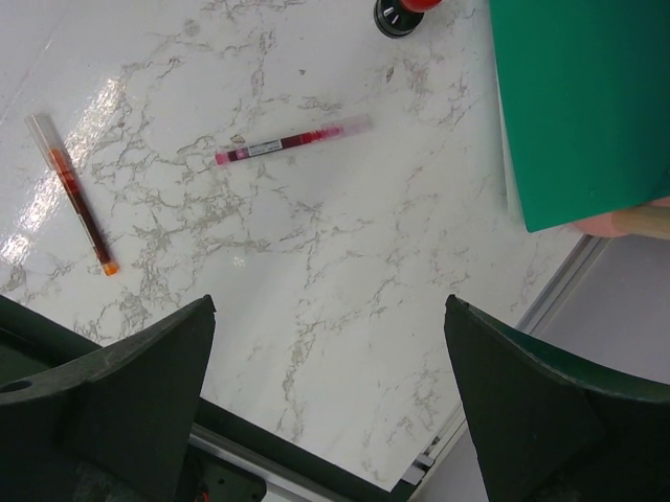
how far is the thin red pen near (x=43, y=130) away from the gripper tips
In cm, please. 32.1 centimetres
